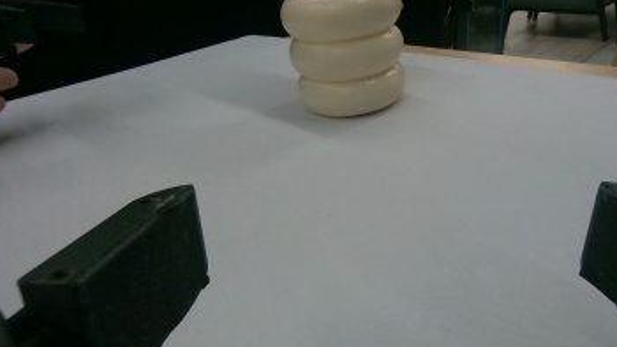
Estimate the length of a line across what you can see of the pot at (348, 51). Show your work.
Physical size ≈ 9.6 cm
Edges: (289, 56), (400, 52)
Apparent size = √((400 - 289)² + (56 - 52)²) = 111 px
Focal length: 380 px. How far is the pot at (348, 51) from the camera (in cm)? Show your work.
Distance = focal length × physical size / apparent size = 380 × 9.6 / 111 = 32.9 cm
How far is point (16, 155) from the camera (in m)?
0.354
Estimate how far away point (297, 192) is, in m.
0.254
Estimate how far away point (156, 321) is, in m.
0.072
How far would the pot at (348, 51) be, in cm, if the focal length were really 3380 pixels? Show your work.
Distance = focal length × physical size / apparent size = 3380 × 9.6 / 111 = 292.3 cm
